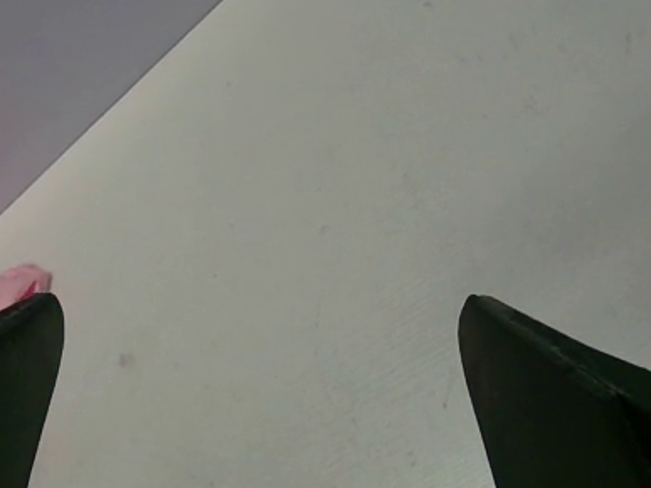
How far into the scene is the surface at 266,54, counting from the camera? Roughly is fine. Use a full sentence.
The z-distance from the camera to the surface at 266,54 is 532mm.

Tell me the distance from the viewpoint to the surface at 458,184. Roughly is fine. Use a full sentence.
The z-distance from the camera to the surface at 458,184 is 405mm.

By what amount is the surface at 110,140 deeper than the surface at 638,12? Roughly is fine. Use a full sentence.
From the viewpoint, the surface at 110,140 is farther than the surface at 638,12 by approximately 249mm.

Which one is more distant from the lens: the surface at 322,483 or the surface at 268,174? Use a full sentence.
Depth comparison of the surface at 322,483 and the surface at 268,174: the farther is the surface at 268,174.

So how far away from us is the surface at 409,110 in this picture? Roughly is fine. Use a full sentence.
The surface at 409,110 has a depth from the camera of 440mm.

